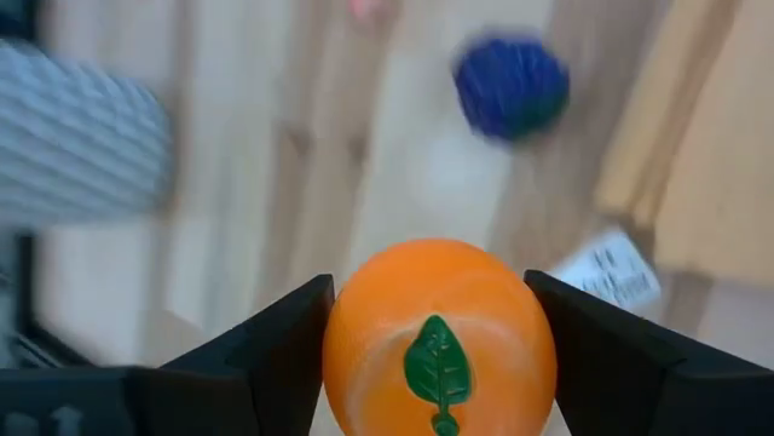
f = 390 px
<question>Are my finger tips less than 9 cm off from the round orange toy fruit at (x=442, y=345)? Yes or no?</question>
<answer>yes</answer>
